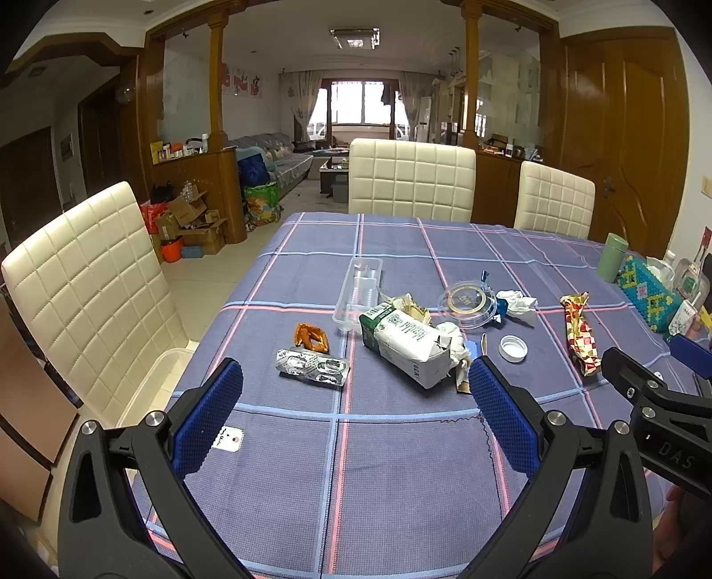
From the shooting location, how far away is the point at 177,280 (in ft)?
6.029

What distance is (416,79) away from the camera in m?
4.503

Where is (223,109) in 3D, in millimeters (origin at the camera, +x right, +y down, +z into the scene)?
(-1866, -2510, 2984)

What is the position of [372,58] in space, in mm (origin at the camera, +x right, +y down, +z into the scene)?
(352, -4523, 4044)

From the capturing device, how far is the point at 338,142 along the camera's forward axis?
540.9 centimetres

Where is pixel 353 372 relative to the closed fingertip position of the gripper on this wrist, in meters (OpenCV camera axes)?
(-0.001, 0.061, 0.167)

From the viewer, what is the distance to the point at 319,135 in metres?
5.324

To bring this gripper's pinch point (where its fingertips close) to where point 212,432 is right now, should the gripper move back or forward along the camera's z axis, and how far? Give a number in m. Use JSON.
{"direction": "back", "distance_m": 0.055}

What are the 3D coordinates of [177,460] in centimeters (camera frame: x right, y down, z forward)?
(-4.8, 4.7, 5.2)

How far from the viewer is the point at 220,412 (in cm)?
8.2

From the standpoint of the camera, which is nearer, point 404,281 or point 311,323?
point 311,323

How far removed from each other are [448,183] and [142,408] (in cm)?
108.0

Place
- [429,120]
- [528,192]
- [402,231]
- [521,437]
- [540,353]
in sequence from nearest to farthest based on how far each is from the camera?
1. [521,437]
2. [540,353]
3. [402,231]
4. [528,192]
5. [429,120]

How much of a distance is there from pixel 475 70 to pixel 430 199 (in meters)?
1.657

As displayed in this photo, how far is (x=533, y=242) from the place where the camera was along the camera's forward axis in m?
0.626

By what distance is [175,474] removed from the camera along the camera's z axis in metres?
0.043

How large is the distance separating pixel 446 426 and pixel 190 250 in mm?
2469

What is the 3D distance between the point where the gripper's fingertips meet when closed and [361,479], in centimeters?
14.5

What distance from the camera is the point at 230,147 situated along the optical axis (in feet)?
6.391

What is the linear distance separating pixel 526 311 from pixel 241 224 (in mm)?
2473

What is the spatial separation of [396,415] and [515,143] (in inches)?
109.25

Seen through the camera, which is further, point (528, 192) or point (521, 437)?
point (528, 192)

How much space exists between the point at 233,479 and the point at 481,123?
2.834 metres

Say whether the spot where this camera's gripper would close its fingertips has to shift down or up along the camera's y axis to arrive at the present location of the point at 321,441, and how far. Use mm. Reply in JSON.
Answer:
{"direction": "down", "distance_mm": 109}

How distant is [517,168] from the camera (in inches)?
70.11

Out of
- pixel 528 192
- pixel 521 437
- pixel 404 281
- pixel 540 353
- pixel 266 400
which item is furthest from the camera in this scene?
pixel 528 192

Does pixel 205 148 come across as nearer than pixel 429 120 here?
Yes
